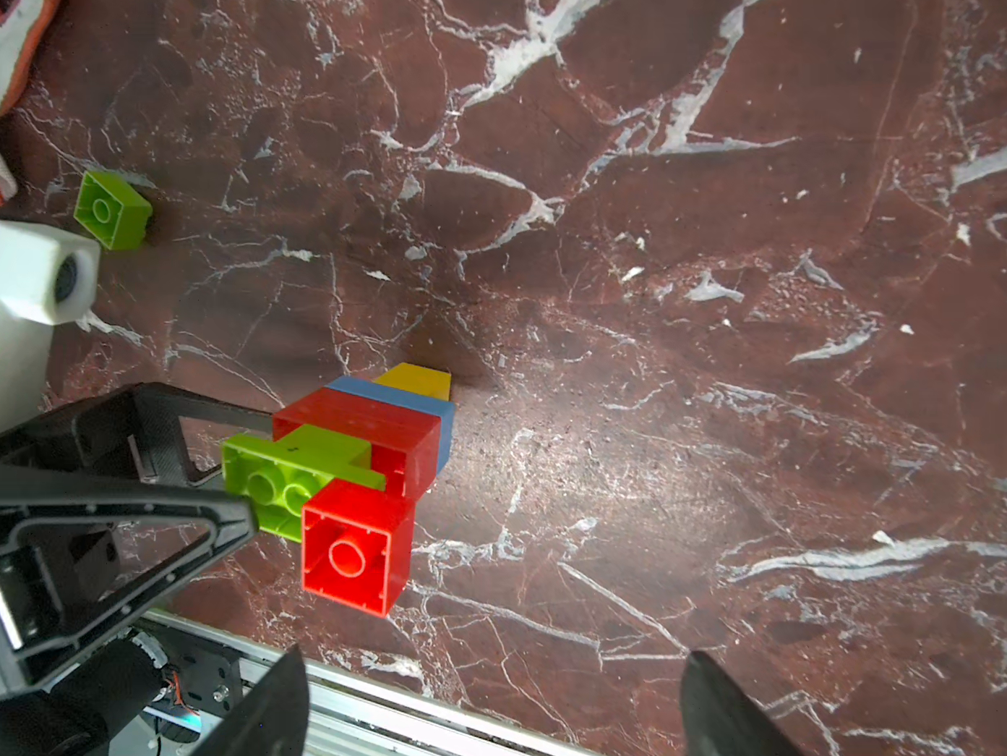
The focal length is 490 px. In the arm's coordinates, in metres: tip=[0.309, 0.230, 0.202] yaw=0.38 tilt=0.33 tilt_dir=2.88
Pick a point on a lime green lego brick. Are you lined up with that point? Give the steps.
Lime green lego brick: at (114, 210)
Going straight down, the gripper lands at: (585, 401)
Gap right in the picture ≈ -0.293 m
Gap up in the picture ≈ 0.096 m
Picture right, in the arm's axes = (cos(yaw), sin(yaw)) = (cos(0.38), sin(0.38)) = (0.929, 0.371)
Picture up, in the arm's axes = (-sin(yaw), cos(yaw)) = (-0.371, 0.929)
Move = gap right · picture right + gap up · picture up = -0.293 · (0.929, 0.371) + 0.096 · (-0.371, 0.929) = (-0.308, -0.020) m
Goal = tip + move = (0.309, 0.230) + (-0.308, -0.020) = (0.001, 0.210) m
Length of the move = √((-0.308)² + (-0.020)²) = 0.309 m
Lined up (within 0.02 m)? 0.309 ≥ 0.02, so no
